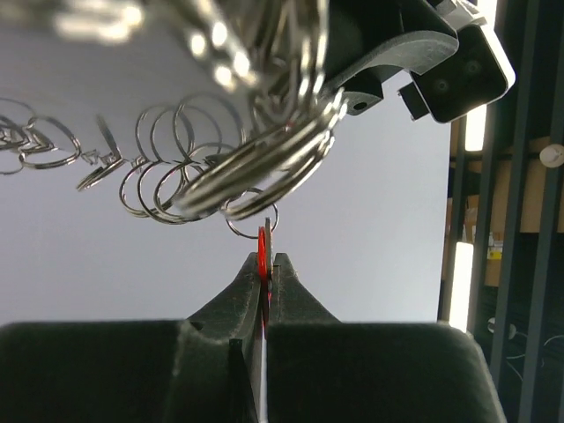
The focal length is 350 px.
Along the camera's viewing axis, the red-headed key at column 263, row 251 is 12 cm out.
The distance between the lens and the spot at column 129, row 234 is 66 cm.
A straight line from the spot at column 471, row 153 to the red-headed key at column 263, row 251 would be 216 cm long.
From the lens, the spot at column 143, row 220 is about 67 cm away.
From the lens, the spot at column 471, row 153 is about 196 cm away.
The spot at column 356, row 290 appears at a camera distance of 89 cm.
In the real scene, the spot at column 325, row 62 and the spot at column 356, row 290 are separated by 83 cm, point to point.
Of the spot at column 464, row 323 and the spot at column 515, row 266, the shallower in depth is the spot at column 515, row 266.
